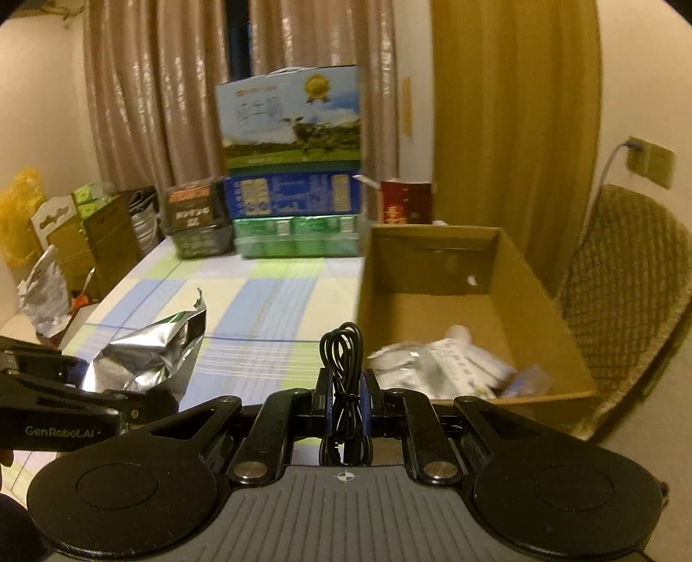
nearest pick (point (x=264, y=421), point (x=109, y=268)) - Point (x=264, y=421)
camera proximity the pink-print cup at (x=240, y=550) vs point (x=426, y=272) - No pink-print cup in this image
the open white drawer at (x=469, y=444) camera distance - No open white drawer in this image
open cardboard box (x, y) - (x=537, y=287)
